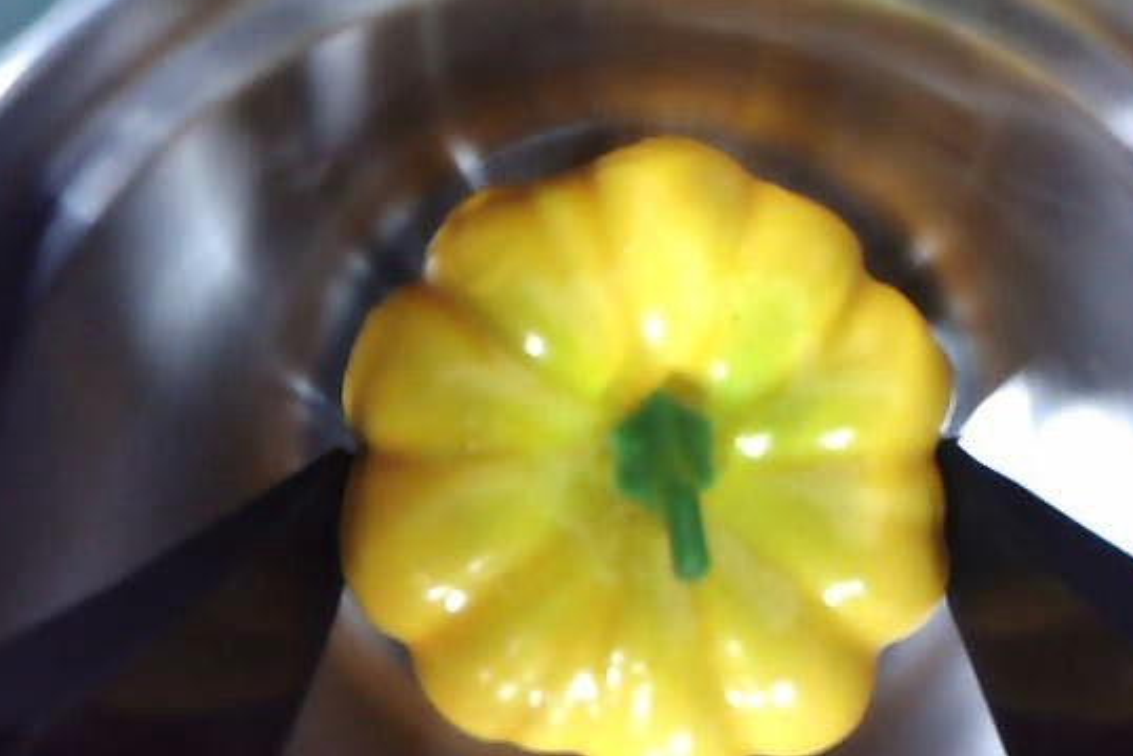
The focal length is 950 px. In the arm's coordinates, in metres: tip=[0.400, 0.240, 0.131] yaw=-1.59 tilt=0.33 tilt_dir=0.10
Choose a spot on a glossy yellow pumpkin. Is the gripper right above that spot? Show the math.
Glossy yellow pumpkin: at (649, 439)
Going straight down, the gripper lands at: (647, 477)
Error right in the image ≈ 0.001 m
Error up in the image ≈ 0.012 m
Image right, in the arm's axes = (cos(yaw), sin(yaw)) = (cos(-1.59), sin(-1.59)) = (-0.019, -1.000)
Image up, in the arm's axes = (-sin(yaw), cos(yaw)) = (1.000, -0.019)
Move = error right × image right + error up × image up = 0.001 × (-0.019, -1.000) + 0.012 × (1.000, -0.019) = (0.012, -0.001) m
Target = tip + move = (0.400, 0.240) + (0.012, -0.001) = (0.412, 0.239) m
Distance to move = √(0.012² + (-0.001)²) = 0.012 m
Lined up (within 0.02 m)? 0.012 < 0.02, so yes
